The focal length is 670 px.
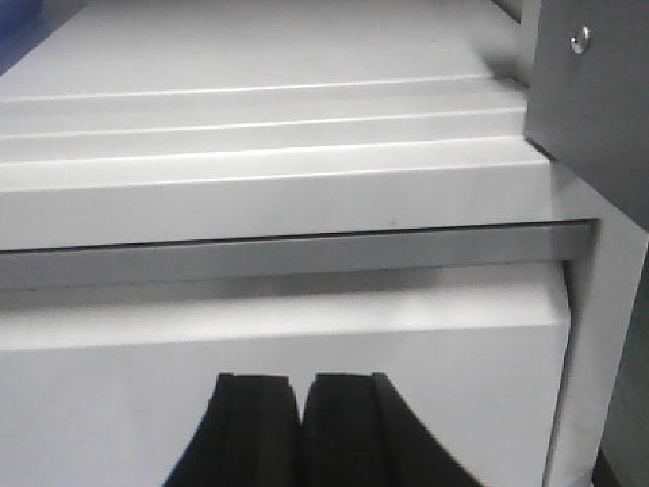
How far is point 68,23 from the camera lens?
41.8cm

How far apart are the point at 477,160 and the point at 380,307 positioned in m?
0.069

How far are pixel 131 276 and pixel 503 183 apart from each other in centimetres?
13.9

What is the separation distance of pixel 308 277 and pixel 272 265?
20 millimetres

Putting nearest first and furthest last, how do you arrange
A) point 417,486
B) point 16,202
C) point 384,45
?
point 417,486, point 16,202, point 384,45

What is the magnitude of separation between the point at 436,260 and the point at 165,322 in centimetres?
10.7

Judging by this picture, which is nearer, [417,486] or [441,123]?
[417,486]

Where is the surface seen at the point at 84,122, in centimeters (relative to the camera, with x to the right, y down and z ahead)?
(-9.7, -4.9, 26.7)

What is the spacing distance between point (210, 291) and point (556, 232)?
0.132 m

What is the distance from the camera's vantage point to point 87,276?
0.246 m

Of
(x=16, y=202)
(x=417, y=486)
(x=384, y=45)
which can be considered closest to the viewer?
(x=417, y=486)

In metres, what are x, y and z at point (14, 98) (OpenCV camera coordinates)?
(-0.138, -0.065, 0.295)

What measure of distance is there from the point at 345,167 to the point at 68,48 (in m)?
0.216

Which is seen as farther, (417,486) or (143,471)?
(143,471)

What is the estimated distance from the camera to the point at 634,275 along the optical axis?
0.849 ft

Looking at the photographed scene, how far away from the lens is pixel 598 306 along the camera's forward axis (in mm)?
264

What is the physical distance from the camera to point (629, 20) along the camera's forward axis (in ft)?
0.606

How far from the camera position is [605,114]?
20.0 cm

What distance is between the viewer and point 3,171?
234 millimetres

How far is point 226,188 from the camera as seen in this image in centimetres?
23.0

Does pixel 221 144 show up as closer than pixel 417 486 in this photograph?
No

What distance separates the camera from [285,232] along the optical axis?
241 mm

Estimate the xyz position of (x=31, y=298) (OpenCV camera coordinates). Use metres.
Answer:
(-0.113, 0.021, 0.256)
